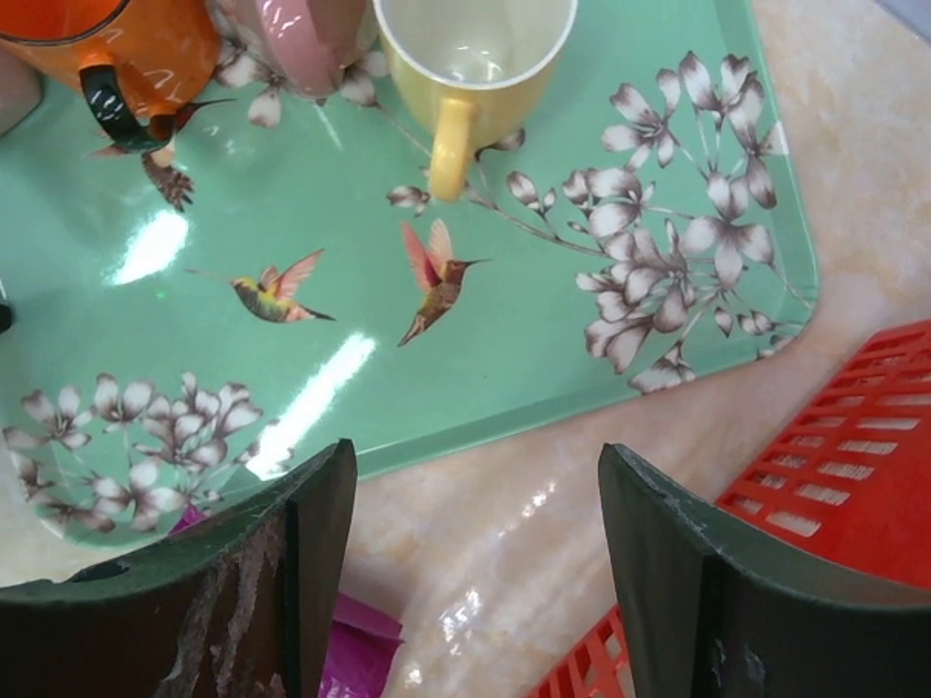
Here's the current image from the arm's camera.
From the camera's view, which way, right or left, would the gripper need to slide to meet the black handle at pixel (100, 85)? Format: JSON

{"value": "left"}

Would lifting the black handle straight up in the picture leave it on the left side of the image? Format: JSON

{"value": "yes"}

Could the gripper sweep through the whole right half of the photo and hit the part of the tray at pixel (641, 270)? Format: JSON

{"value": "yes"}

